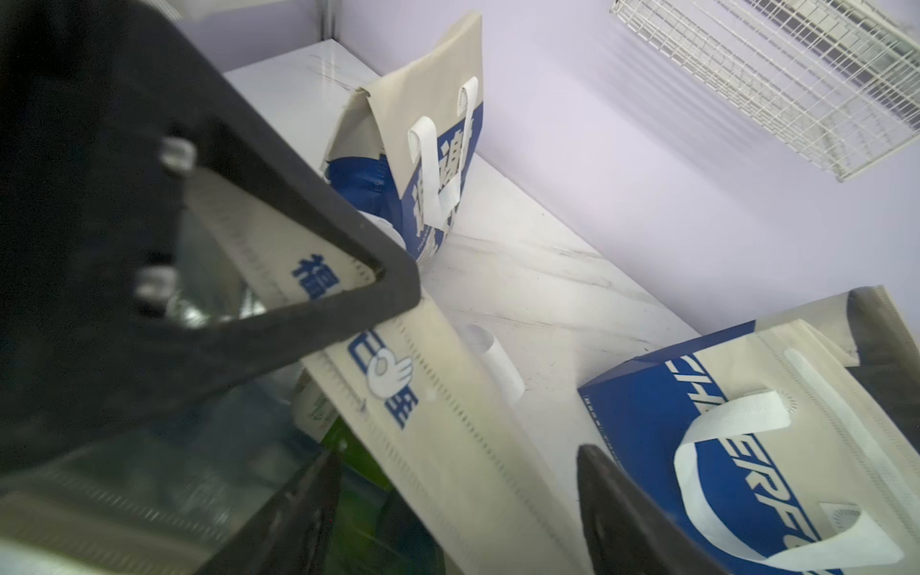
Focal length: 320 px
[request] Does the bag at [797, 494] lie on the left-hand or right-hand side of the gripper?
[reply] right
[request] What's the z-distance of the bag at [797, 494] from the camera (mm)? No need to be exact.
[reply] 262
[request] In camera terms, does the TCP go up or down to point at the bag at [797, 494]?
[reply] down
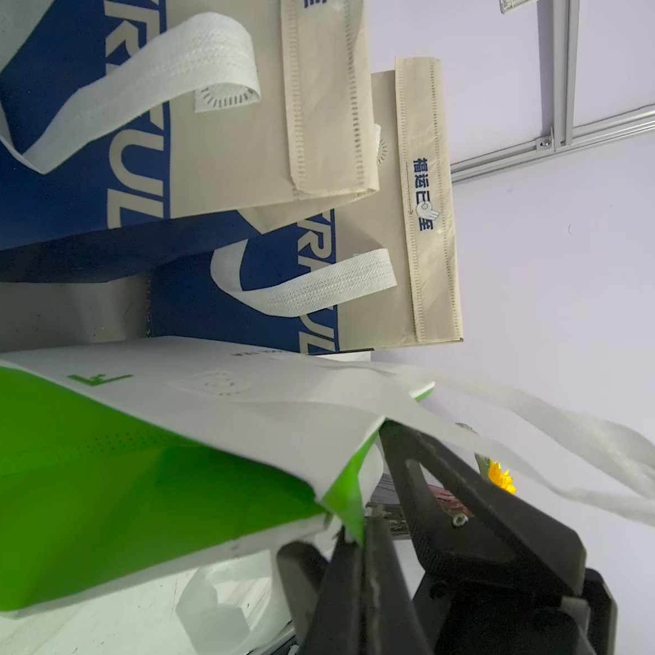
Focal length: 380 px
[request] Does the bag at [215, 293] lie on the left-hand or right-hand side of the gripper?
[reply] left
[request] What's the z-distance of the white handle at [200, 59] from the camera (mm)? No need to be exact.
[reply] 137
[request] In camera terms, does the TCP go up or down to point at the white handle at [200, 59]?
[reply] up
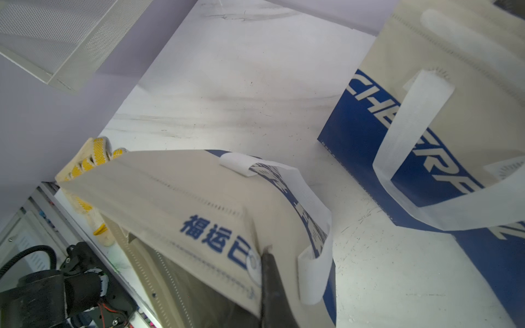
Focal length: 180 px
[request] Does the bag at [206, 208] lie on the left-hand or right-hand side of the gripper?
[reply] left
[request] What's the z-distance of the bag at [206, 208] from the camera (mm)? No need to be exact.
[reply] 90
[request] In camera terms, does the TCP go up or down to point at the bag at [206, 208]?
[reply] up
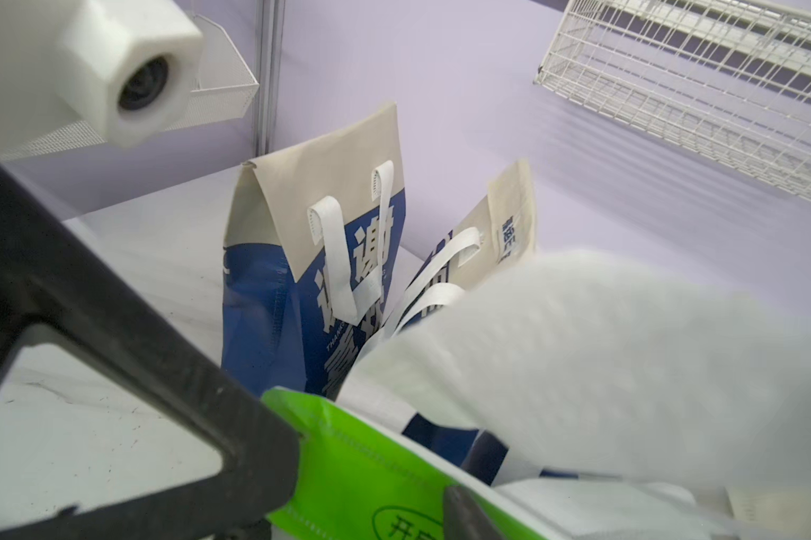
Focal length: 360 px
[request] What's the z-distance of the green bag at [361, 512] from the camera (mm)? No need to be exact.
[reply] 97
